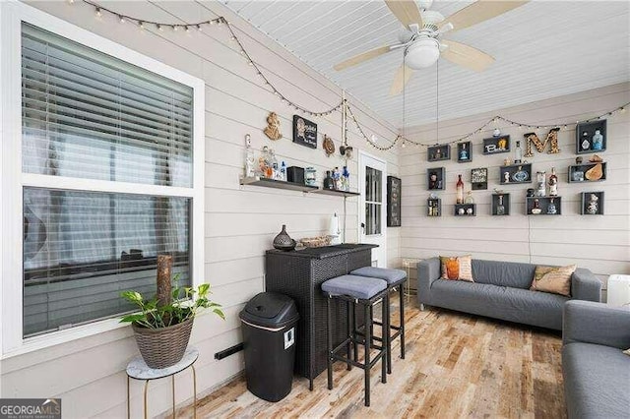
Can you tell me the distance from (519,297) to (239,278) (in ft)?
10.3

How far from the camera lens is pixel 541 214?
377cm

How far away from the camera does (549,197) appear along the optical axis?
3.69 meters

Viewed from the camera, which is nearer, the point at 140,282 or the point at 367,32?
the point at 140,282

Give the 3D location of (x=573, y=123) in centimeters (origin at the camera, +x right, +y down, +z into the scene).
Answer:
(332, -111, 360)

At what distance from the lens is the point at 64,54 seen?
1.43 metres

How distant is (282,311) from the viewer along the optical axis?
1978mm

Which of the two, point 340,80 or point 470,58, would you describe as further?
point 340,80

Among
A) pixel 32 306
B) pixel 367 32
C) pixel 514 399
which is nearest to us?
pixel 32 306

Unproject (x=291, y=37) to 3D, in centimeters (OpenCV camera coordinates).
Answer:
(-21, -155, 253)

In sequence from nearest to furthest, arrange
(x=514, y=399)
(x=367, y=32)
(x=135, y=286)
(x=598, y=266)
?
(x=135, y=286) → (x=514, y=399) → (x=367, y=32) → (x=598, y=266)

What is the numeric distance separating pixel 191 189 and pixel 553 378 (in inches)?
125

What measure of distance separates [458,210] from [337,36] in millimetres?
3143

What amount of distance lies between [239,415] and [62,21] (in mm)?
2447

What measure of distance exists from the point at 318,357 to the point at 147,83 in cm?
228

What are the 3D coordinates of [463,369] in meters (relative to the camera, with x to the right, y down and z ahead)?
(1.27, 1.37, 2.39)

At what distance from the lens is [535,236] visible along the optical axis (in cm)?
384

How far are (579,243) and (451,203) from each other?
5.21ft

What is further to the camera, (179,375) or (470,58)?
(470,58)

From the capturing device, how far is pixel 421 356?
2.61 meters

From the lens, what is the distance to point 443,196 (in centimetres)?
453

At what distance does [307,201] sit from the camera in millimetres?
2961

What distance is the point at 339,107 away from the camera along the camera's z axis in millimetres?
3436
